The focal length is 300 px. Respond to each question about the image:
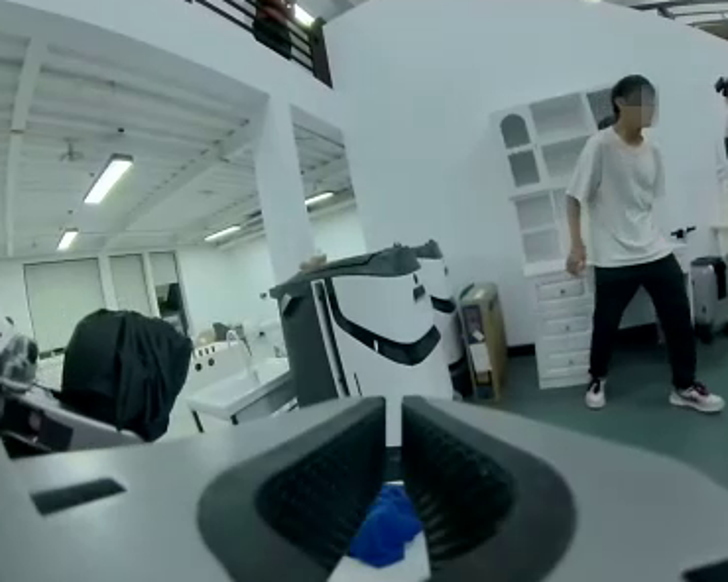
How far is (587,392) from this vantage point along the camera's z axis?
4.578 ft

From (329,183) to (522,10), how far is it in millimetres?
3466

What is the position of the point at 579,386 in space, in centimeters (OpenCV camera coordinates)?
(128.7, 62.0, 152.7)

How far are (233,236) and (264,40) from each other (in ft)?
14.849

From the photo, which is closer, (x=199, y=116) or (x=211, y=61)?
(x=211, y=61)

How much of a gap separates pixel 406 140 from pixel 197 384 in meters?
3.658

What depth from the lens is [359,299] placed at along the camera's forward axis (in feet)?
3.954

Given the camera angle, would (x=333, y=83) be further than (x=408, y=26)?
Yes

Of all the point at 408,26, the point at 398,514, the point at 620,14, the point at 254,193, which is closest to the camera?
the point at 398,514

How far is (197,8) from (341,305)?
2075 millimetres

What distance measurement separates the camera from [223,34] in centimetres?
144.8

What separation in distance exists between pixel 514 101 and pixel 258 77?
1888 millimetres

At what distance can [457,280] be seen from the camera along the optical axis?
230.2 cm

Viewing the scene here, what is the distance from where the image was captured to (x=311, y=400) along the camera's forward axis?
140.0 centimetres

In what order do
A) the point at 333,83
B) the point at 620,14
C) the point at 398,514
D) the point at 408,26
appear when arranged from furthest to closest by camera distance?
the point at 333,83
the point at 408,26
the point at 620,14
the point at 398,514

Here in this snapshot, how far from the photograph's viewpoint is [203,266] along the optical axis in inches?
230.54

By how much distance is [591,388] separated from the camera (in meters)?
1.364

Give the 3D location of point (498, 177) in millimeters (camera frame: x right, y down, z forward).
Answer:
(1004, -832, 1966)

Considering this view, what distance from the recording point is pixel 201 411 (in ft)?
4.947

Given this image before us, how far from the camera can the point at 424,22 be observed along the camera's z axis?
194.8cm

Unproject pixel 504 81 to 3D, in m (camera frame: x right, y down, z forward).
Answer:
(1.063, -1.584, 1.768)

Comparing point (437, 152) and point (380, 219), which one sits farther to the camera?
point (380, 219)

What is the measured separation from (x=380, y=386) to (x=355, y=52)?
292.1cm
